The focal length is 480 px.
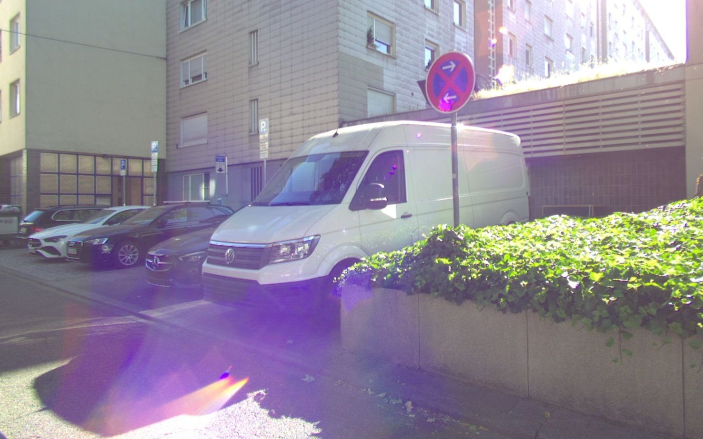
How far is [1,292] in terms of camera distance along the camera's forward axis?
8.75 meters

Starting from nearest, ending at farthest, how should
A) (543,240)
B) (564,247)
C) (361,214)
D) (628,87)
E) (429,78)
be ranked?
(564,247)
(543,240)
(429,78)
(361,214)
(628,87)

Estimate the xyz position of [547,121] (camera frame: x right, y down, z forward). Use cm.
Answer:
(492, -238, 1166)

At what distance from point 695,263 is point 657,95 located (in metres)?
8.70

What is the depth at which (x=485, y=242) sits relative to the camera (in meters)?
4.50

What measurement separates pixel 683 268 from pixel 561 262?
2.74ft

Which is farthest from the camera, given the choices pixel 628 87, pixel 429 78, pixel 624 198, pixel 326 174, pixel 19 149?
pixel 19 149

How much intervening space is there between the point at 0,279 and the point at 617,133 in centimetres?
1394

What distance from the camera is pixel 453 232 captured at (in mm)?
7283

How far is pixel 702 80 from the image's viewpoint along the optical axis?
9.42m

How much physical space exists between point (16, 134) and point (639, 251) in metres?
23.9

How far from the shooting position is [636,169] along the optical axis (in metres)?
11.1

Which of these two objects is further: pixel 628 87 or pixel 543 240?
pixel 628 87

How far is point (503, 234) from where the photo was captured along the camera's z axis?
17.8 ft

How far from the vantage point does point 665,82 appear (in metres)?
9.95

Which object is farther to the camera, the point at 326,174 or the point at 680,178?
the point at 680,178

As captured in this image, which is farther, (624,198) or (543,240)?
(624,198)

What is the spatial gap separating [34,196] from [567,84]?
67.5 ft

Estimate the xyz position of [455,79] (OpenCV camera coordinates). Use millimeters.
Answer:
(1029, -1337, 4598)

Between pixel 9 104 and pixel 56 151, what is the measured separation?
133 inches

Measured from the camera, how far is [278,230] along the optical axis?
5248 mm

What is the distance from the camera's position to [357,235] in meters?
5.70

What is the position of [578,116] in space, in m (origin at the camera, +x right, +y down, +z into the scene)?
(5.45, -2.41, 11.16)
